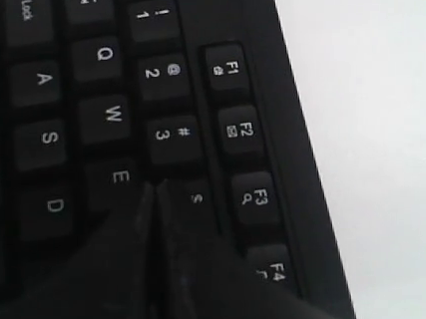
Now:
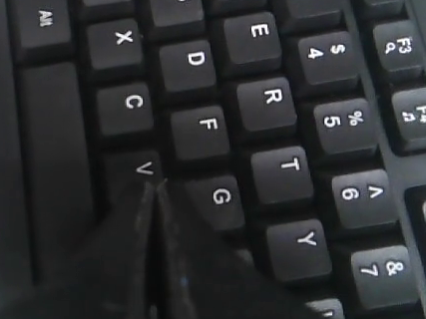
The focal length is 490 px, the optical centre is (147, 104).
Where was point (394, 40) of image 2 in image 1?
[251, 190]
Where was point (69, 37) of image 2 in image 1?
out of view
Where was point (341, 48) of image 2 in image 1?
[199, 197]
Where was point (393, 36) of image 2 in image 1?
[250, 186]
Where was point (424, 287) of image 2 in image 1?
out of view
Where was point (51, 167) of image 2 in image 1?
out of view
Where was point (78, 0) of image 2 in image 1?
out of view
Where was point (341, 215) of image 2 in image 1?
out of view
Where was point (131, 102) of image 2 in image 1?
out of view
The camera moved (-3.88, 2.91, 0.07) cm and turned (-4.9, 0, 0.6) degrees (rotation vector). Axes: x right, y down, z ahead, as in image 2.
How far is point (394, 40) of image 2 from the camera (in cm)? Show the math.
In image 1: (251, 190)
Lens distortion: small
Without the rotation = (251, 190) rotated by (4.9, 0, -0.6) degrees = (251, 146)
Shift in x = 251 - 394 = -143 px
Pixels from centre = 251 - 147 = 104 px
Depth = (focal length * move right - pixels from centre * move ahead) / shift = (490 * (-3.88) - 104 * 0.07) / (-143) = (-1901.2 - 7.28) / (-143) = -1908.48 / (-143) = 13.3 cm
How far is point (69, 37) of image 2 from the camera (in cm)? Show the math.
In image 1: out of view, so can't triangulate
Estimated depth: about 13.9 cm
